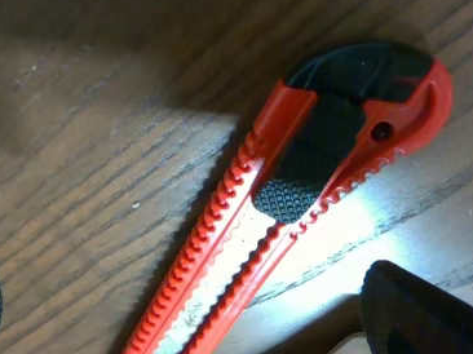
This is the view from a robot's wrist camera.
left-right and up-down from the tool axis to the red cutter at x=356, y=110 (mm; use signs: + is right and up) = +41, +37
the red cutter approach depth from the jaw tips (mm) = 19
